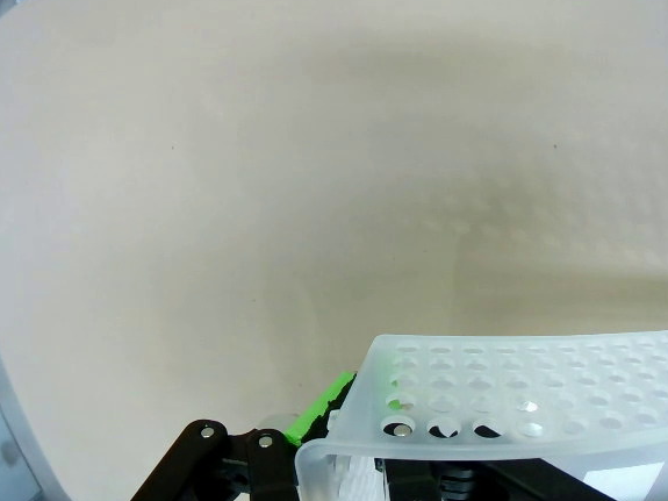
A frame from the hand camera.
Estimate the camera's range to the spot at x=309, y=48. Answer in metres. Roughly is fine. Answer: 0.17
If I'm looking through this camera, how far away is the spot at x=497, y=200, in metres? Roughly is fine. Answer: 0.16
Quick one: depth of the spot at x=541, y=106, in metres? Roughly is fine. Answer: 0.14
